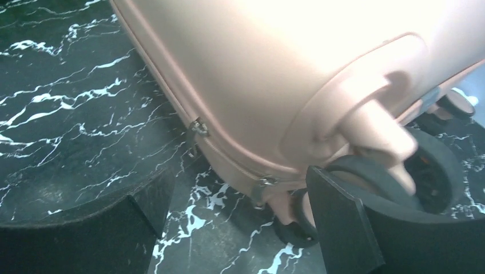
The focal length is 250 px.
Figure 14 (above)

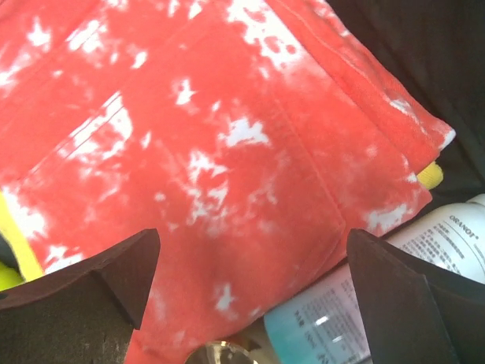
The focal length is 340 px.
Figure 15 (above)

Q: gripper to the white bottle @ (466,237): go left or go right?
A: right
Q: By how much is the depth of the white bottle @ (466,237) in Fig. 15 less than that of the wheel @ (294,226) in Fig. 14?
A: 0.102 metres
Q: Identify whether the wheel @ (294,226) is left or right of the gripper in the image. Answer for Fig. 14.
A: right
